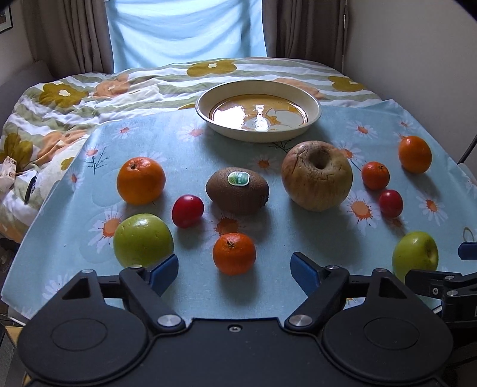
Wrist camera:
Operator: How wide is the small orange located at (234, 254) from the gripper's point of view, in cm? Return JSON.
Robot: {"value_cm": 3.5}
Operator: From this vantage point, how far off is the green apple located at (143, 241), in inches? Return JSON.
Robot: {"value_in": 6.3}
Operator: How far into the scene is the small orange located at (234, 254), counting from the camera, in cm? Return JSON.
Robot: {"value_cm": 17.2}
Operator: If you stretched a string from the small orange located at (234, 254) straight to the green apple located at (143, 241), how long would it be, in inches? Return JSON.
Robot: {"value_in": 2.8}
